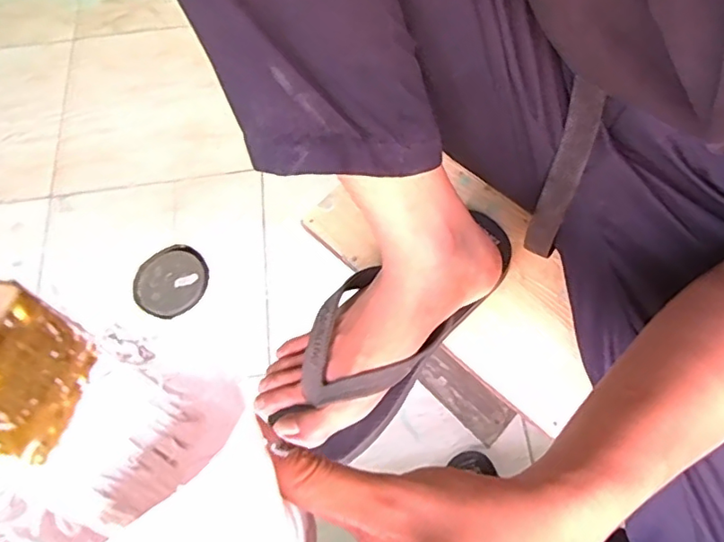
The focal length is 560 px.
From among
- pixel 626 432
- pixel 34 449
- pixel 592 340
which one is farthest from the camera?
pixel 592 340

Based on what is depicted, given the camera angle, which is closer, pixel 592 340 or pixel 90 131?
pixel 592 340

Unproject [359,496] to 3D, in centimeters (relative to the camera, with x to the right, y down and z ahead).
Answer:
(0.0, 7.8, 20.2)

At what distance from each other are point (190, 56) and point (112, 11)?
261 mm

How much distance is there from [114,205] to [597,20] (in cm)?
102.5

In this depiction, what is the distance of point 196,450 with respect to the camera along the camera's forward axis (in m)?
0.17

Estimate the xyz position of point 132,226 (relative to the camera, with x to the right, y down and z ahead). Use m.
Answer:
(-0.426, -0.086, 1.112)

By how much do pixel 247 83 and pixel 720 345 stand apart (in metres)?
0.29

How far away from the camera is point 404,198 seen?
15.43 inches

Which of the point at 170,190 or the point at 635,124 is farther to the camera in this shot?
the point at 170,190

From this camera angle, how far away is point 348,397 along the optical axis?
441 mm

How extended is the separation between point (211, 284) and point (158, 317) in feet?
0.34

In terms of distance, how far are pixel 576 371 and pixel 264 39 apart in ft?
1.20

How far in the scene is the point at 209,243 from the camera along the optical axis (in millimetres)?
1083

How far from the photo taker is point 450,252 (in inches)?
16.50

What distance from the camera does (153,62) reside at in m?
1.27

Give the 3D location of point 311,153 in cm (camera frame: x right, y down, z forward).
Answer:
(-2.9, -7.0, 33.3)

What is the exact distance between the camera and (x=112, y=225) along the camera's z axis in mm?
1112

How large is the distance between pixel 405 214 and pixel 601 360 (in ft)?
0.61

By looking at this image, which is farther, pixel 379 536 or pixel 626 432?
pixel 626 432

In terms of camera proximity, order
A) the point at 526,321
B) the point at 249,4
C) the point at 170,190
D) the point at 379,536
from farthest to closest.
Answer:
1. the point at 170,190
2. the point at 526,321
3. the point at 249,4
4. the point at 379,536

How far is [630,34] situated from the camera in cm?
29.7

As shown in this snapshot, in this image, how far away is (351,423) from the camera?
0.46 m
